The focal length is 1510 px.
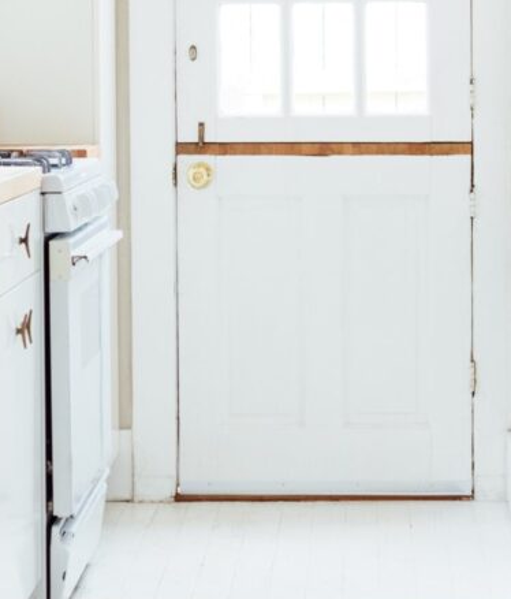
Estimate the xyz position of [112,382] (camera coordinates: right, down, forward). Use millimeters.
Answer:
(-381, 219, 4115)

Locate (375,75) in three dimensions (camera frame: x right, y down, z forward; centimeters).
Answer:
(32, -60, 400)

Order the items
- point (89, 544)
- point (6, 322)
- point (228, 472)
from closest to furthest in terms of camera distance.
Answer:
point (6, 322) < point (89, 544) < point (228, 472)

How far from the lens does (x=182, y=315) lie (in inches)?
162

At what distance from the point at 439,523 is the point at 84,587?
3.22ft

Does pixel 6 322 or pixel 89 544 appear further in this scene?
pixel 89 544

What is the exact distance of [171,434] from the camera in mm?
4155

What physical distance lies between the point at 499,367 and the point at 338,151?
725 millimetres

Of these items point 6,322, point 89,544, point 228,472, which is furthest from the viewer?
point 228,472

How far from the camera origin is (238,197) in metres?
4.06

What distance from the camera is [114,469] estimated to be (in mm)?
4177

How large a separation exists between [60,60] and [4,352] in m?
1.25

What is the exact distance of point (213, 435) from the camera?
4148 mm

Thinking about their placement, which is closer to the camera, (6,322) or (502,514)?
(6,322)

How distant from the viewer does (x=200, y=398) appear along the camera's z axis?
13.6 feet

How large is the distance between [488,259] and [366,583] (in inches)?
39.0

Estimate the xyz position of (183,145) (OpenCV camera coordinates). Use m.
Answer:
(-0.19, -0.41, 4.07)

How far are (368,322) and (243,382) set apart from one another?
1.23 feet

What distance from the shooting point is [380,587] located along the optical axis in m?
3.46

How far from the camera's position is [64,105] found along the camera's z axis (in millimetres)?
3832

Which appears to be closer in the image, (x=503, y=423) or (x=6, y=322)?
(x=6, y=322)

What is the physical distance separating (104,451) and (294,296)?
762 millimetres

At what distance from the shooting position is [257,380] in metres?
4.12
